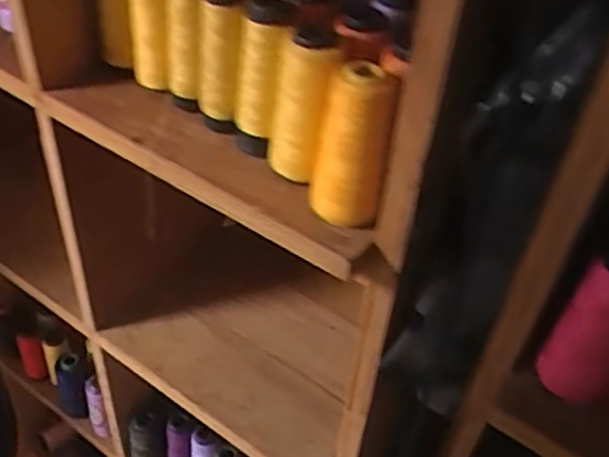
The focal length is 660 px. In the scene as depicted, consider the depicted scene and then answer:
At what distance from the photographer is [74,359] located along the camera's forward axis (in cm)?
97.3

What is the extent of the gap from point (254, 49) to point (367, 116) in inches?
4.25

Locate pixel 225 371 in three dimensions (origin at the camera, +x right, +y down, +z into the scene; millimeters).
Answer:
(-90, 163, 748)

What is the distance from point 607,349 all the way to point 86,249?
0.483 m

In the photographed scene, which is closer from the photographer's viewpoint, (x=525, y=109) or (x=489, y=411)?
(x=525, y=109)

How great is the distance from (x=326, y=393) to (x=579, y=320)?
412 mm

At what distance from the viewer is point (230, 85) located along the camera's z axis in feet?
1.606

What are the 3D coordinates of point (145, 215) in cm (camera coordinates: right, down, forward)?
(-13.6, -1.1, 56.3)

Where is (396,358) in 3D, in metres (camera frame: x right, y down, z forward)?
(0.072, 0.102, 0.514)

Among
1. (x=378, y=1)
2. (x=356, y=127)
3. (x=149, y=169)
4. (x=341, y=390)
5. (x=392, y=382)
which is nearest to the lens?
(x=356, y=127)

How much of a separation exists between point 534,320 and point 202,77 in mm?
295

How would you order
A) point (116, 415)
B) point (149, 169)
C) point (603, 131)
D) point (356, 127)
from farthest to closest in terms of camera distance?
point (116, 415) → point (149, 169) → point (356, 127) → point (603, 131)

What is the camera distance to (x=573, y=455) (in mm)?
400

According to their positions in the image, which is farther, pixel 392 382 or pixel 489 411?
pixel 392 382

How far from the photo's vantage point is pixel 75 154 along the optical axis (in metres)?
0.577

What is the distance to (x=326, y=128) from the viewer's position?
1.368 feet

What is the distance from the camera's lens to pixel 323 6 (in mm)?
465

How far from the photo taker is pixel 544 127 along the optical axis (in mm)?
364

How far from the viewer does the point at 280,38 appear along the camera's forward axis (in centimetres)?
43.0

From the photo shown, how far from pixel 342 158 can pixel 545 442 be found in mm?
218

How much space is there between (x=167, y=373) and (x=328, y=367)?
0.183 meters

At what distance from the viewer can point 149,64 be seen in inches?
21.46

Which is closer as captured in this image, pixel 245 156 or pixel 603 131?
pixel 603 131
